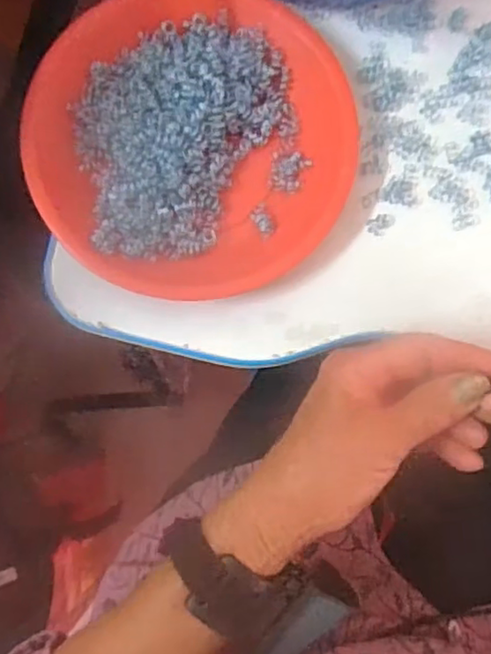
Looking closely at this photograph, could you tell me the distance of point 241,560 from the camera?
1.013ft

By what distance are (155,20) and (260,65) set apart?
0.072 meters

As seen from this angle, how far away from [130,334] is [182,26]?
0.196 m

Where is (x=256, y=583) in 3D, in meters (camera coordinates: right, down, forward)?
(0.005, 0.129, 0.313)

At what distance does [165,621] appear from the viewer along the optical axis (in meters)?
0.309

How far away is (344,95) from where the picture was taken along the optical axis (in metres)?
0.385

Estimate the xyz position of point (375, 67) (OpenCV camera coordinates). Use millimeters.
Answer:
(84, -169, 411)

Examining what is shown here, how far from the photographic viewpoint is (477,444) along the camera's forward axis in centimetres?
31.4

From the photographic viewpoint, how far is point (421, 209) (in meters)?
0.399

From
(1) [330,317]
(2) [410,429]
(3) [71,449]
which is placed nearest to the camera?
(2) [410,429]

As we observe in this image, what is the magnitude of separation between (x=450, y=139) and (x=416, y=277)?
0.091m

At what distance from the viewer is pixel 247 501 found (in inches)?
12.25

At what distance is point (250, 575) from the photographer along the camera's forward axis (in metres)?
0.312

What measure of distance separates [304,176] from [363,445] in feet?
0.597

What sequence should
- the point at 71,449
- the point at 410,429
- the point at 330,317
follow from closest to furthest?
the point at 410,429 < the point at 330,317 < the point at 71,449

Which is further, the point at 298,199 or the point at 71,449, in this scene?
the point at 71,449

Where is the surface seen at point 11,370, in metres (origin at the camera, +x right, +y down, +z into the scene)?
(-0.391, 0.073, 1.058)

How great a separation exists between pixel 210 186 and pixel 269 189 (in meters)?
0.038

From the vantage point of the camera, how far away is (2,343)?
1049mm

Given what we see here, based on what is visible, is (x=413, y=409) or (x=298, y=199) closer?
(x=413, y=409)

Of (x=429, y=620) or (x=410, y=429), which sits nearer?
(x=410, y=429)

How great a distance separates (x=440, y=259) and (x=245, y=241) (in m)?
0.124

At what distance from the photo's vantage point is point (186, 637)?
31.1cm
